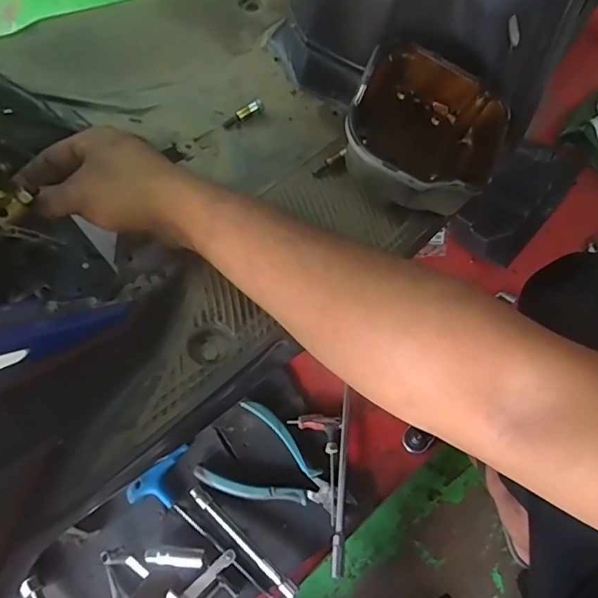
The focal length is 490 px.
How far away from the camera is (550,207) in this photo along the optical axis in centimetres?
68.0

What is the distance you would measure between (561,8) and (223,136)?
0.944 ft

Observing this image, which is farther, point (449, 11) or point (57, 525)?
point (449, 11)

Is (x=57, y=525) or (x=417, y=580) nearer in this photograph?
(x=57, y=525)

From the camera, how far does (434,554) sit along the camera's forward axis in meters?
0.687

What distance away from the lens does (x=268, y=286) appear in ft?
1.023

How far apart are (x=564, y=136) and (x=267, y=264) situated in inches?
24.64

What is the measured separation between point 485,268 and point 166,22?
0.478 metres

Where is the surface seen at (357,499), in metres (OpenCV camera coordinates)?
(0.071, 0.236, 0.573)

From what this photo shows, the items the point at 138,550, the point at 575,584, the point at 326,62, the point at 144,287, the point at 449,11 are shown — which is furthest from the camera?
the point at 138,550

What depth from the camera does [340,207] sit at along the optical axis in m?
0.424

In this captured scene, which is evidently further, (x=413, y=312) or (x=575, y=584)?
(x=575, y=584)

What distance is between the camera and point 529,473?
244mm

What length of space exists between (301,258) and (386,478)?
0.389 meters

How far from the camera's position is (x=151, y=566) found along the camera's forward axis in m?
0.568

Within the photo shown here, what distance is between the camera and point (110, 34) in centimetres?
51.0

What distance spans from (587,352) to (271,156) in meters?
0.313

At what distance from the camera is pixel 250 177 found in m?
0.435

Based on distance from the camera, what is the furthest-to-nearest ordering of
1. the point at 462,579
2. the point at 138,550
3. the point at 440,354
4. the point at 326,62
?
1. the point at 462,579
2. the point at 138,550
3. the point at 326,62
4. the point at 440,354

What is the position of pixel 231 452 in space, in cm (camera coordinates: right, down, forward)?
(-8.0, 18.9, 61.9)

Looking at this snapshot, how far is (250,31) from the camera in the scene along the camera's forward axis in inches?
20.78

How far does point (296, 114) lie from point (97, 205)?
0.713 ft

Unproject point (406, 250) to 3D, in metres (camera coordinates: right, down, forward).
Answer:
(0.092, -0.041, 0.411)
